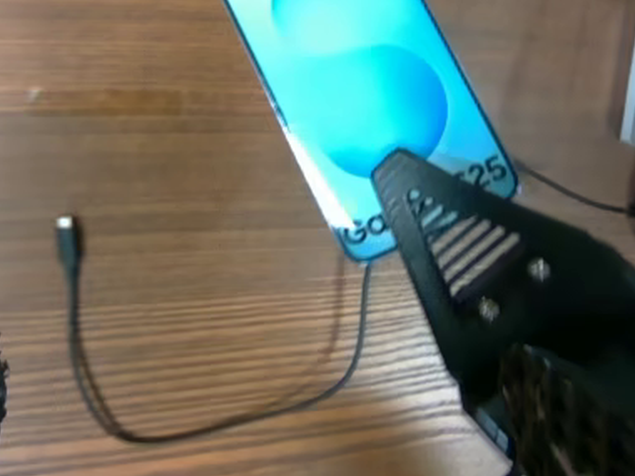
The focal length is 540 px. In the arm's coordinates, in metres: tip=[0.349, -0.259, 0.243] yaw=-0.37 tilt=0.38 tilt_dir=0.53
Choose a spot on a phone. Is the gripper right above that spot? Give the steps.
Phone: pixel (358, 69)
Where the gripper would land: (165, 169)
Error right in the image: about 0.062 m
Error up in the image: about 0.057 m
Image right, in the arm's axes = (cos(yaw), sin(yaw)) = (cos(-0.37), sin(-0.37)) = (0.932, -0.362)
Image up, in the arm's axes = (-sin(yaw), cos(yaw)) = (0.362, 0.932)
Move = error right * image right + error up * image up = 0.062 * (0.932, -0.362) + 0.057 * (0.362, 0.932) = (0.078, 0.031) m
Goal = tip + move = (0.349, -0.259) + (0.078, 0.031) = (0.427, -0.228) m
Length of the move = sqrt(0.078^2 + 0.031^2) = 0.084 m
Lined up (within 0.02 m)? 0.084 >= 0.02, so no
